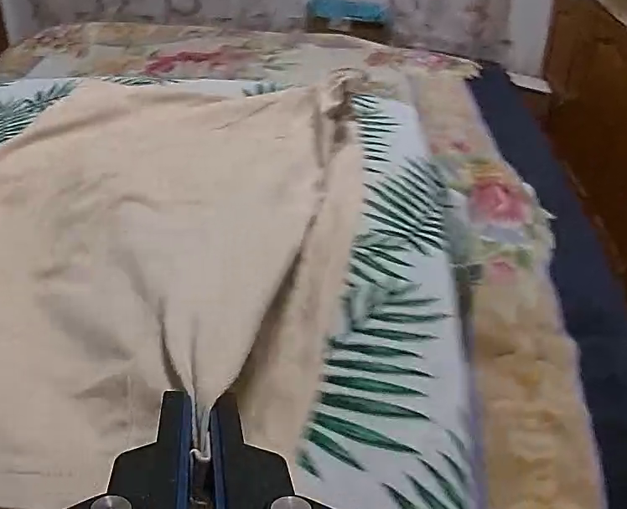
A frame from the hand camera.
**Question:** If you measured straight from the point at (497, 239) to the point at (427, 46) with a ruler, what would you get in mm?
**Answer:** 1515 millimeters.

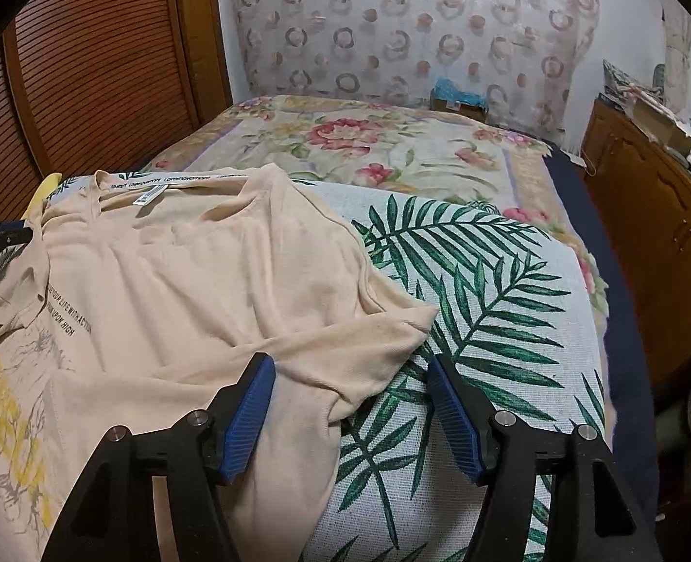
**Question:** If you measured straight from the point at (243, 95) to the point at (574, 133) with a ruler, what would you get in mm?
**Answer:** 2172 millimeters.

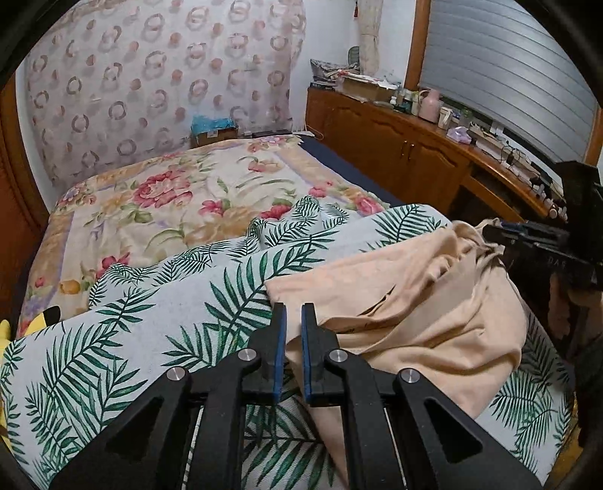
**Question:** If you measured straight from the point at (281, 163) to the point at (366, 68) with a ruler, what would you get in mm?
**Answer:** 1363 millimeters.

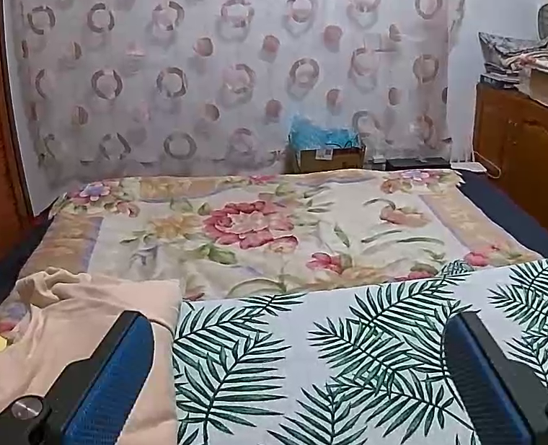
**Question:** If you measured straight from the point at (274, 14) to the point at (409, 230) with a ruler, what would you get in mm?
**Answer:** 1241 millimeters.

